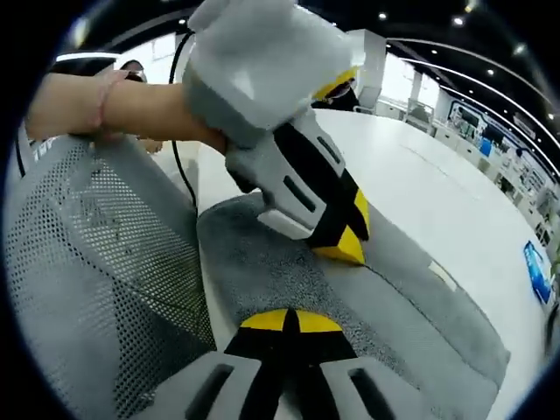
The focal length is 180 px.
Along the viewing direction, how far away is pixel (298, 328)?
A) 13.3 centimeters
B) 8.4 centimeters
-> B
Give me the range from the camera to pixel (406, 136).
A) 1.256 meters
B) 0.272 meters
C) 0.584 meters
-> C
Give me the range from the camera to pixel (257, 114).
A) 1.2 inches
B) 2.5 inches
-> B
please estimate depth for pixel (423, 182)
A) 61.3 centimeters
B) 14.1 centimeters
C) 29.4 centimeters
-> C
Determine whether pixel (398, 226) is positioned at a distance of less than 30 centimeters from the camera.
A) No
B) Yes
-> B
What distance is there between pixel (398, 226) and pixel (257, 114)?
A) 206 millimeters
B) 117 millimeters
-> A
